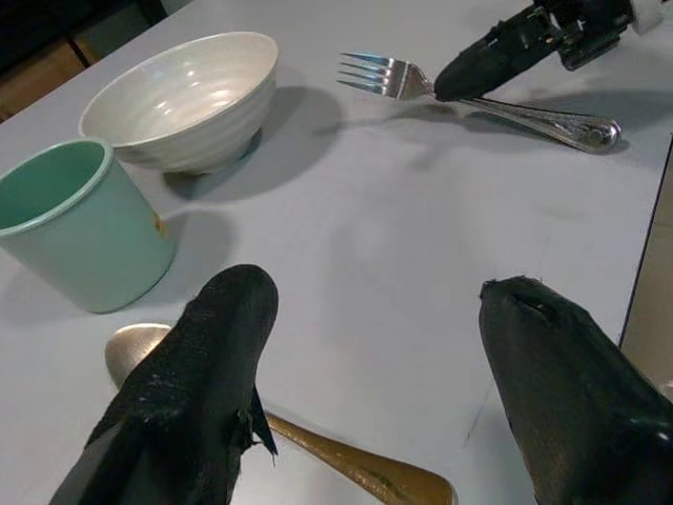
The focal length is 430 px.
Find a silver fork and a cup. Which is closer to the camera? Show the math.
Silver fork: pixel (398, 79), depth ≈ 29.1 cm
Cup: pixel (78, 223), depth ≈ 21.7 cm
Compare the depths: 21.7 < 29.1
Closer: cup
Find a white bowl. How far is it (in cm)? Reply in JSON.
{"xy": [185, 110], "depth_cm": 37.5}
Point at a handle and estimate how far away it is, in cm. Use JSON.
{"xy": [590, 134], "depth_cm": 26.0}
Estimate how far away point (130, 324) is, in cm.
26.0
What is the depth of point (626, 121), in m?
0.270
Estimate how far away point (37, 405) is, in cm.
23.8
